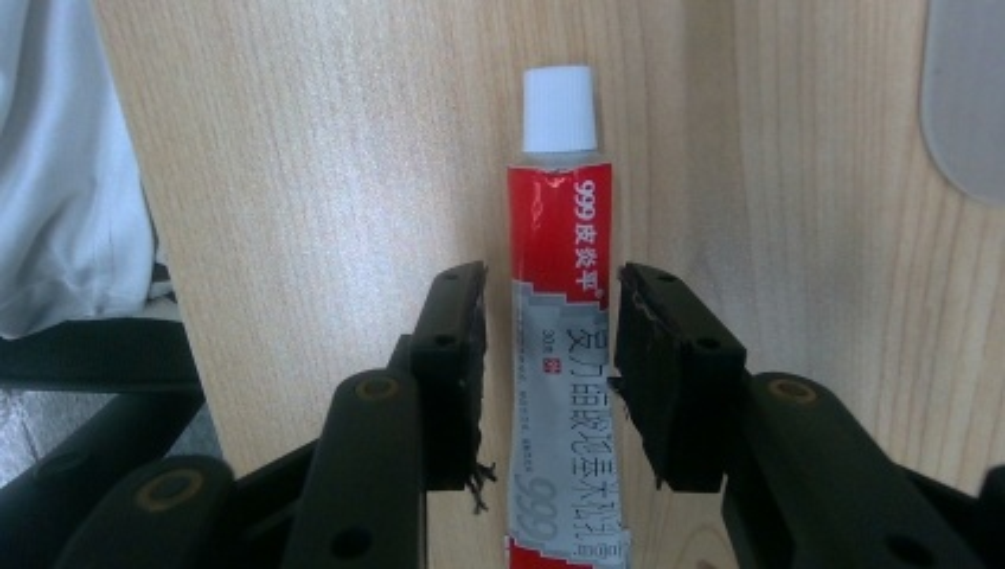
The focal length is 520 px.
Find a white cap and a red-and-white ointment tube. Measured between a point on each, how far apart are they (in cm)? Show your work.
White cap: at (560, 124), depth ≈ 8.4 cm
Red-and-white ointment tube: at (567, 527), depth ≈ 10.2 cm
Gap across the image ≈ 7.5 cm
Depth gap = 10.2 − 8.4 = 1.8 cm
Straight-line distance = √(gap across the image² + depth gap²) = √(7.5² + 1.8²) = 7.7 cm
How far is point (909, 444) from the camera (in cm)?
13.6
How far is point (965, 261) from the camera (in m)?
0.122
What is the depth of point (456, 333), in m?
0.077
